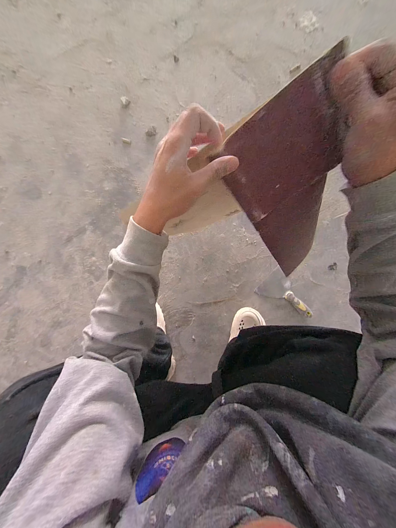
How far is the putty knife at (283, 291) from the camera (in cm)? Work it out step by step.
Edge pixels: (268, 276), (311, 317)
Real size across the view ≈ 20.7 cm
Size in the image = √((311 − 268)² + (317 − 276)²) = 59 px
Focal length ≈ 180 px
Distance = focal length × real size ÷ size in the image = 180 × 20.7 ÷ 59 = 63.2 cm
